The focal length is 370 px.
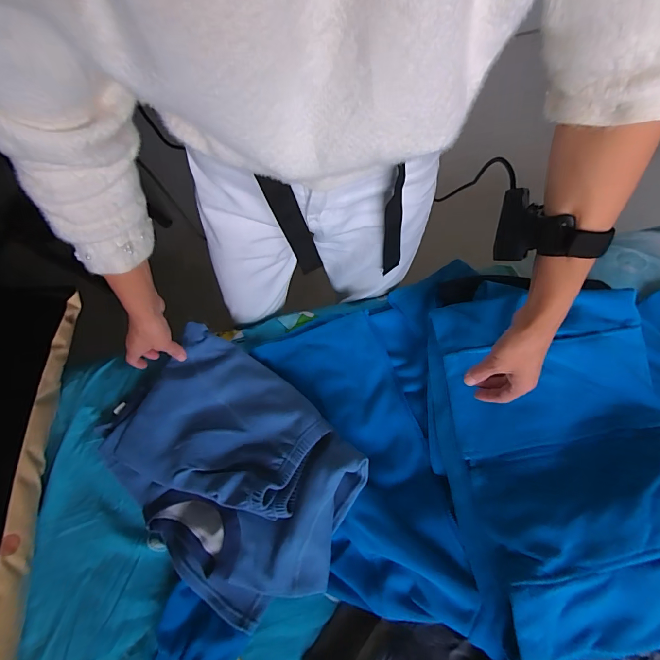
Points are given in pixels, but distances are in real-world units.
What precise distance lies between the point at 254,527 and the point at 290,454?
11.4 cm

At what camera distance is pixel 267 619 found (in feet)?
1.713

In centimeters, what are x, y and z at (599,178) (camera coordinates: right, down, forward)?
(20.6, -11.6, 27.9)

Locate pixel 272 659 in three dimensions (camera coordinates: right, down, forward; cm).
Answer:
(-8.1, 46.5, 51.5)

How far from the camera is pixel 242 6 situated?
0.551ft

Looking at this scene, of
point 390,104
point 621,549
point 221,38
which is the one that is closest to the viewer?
point 221,38

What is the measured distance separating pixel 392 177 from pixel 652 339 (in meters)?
0.488

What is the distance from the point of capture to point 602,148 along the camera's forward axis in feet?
0.871

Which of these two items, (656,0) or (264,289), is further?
(264,289)

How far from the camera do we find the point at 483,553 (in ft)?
1.502

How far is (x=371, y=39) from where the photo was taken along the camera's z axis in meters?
0.192

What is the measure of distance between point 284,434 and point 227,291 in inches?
10.40

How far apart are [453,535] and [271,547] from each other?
0.817ft

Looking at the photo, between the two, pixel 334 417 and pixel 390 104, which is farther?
pixel 334 417

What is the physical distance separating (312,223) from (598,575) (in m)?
0.526

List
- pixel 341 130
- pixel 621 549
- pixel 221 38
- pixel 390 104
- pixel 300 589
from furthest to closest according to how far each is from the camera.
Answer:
pixel 300 589
pixel 621 549
pixel 341 130
pixel 390 104
pixel 221 38

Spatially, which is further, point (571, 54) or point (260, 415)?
point (260, 415)

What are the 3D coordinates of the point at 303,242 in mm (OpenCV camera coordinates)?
(-36, -119, 498)

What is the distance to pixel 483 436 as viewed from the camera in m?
0.519

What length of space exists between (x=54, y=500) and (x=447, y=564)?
60.5 centimetres

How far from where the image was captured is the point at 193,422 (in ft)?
1.914

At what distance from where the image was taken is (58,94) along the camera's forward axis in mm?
243

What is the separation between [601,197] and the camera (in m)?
0.289
